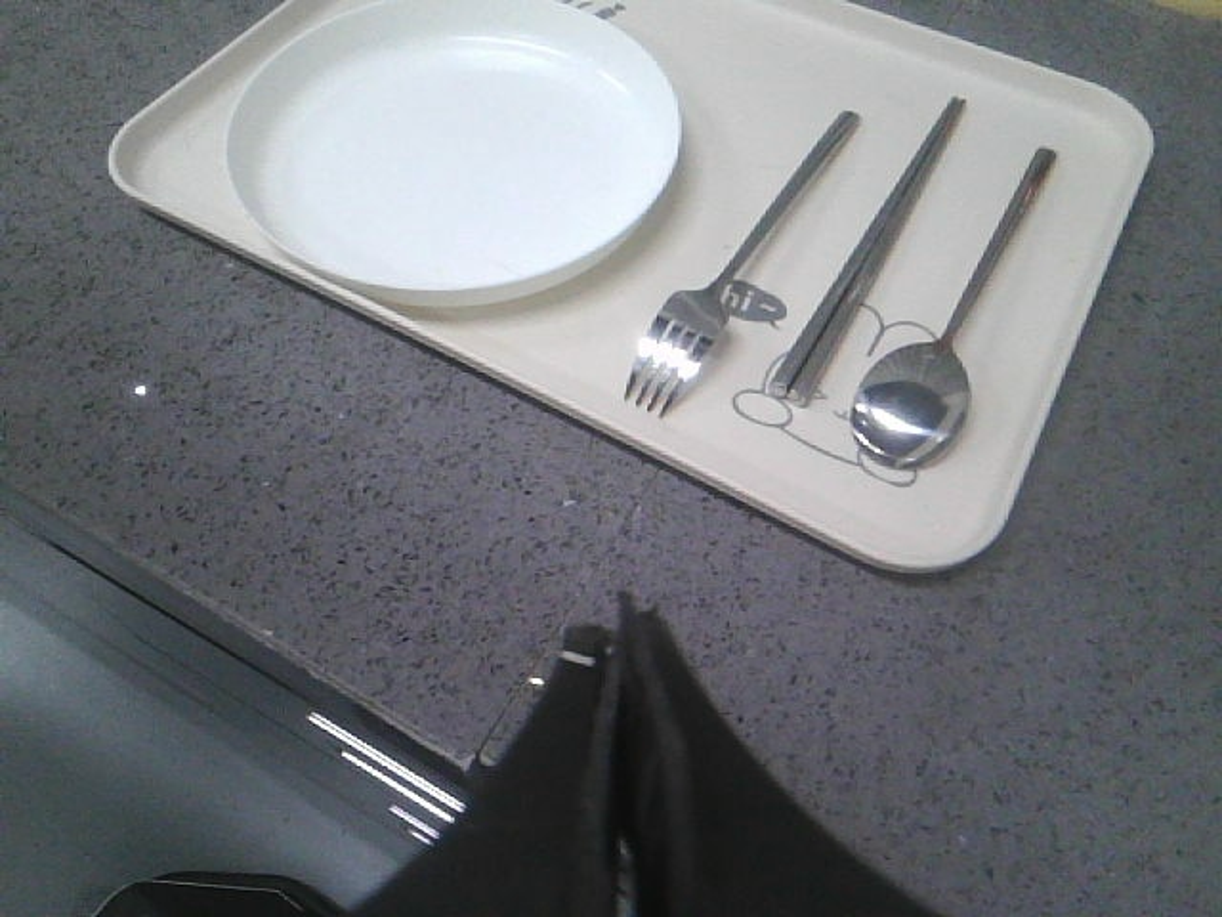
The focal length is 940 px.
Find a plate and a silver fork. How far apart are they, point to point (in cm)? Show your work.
Plate: pixel (430, 151), depth ~ 40.2 cm
Silver fork: pixel (690, 323), depth ~ 33.7 cm
Offset across the image ~ 13.2 cm
Depth offset = 40.2 - 33.7 = 6.5 cm
Total distance = sqrt(offset across the image**2 + depth offset**2) = sqrt(13.2**2 + 6.5**2) = 14.7 cm
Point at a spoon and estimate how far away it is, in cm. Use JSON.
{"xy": [913, 396], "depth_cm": 32.7}
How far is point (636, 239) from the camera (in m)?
0.378
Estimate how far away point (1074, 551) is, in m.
0.306
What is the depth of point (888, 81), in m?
0.434
